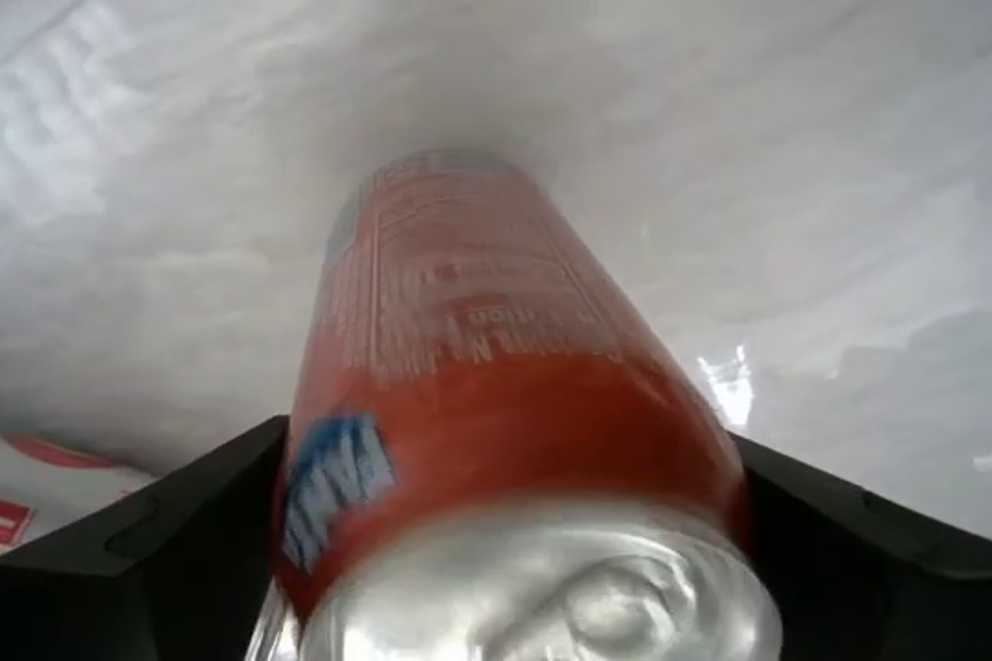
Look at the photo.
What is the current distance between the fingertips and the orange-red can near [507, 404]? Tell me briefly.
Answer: Something like 47mm.
